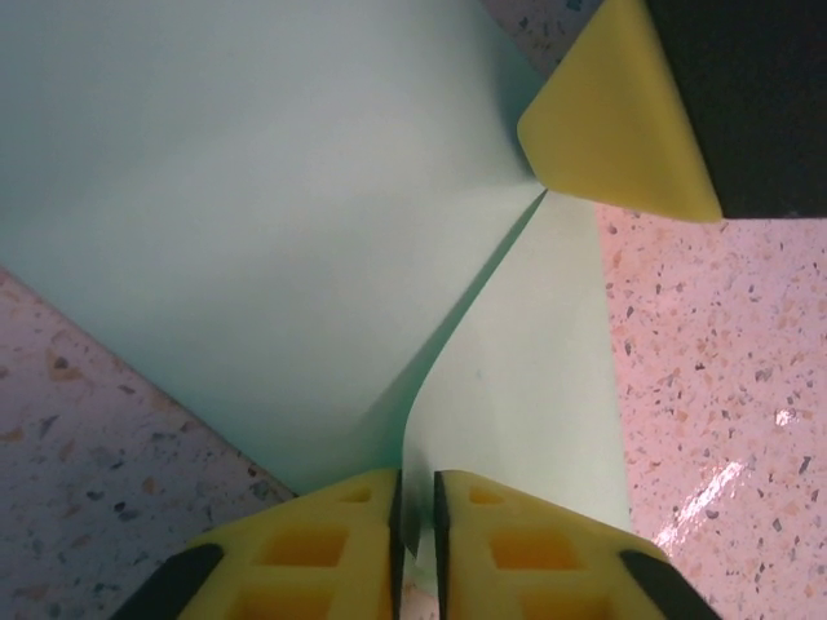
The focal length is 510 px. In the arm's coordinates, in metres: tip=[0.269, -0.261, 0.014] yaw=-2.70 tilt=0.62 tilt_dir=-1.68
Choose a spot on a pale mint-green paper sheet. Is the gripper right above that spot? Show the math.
Pale mint-green paper sheet: at (262, 194)
Where the gripper would land: (414, 488)
Gap right in the picture ~ -0.028 m
Gap up in the picture ~ 0.054 m
Picture right, in the arm's axes = (cos(yaw), sin(yaw)) = (cos(-2.70), sin(-2.70)) = (-0.904, -0.427)
Picture up, in the arm's axes = (-sin(yaw), cos(yaw)) = (0.427, -0.904)
Move = gap right * picture right + gap up * picture up = -0.028 * (-0.904, -0.427) + 0.054 * (0.427, -0.904) = (0.048, -0.037) m
Goal = tip + move = (0.269, -0.261) + (0.048, -0.037) = (0.317, -0.298) m
Length of the move = sqrt(0.048**2 + (-0.037)**2) = 0.061 m
Lined up (within 0.02 m)? 0.061 >= 0.02, so no
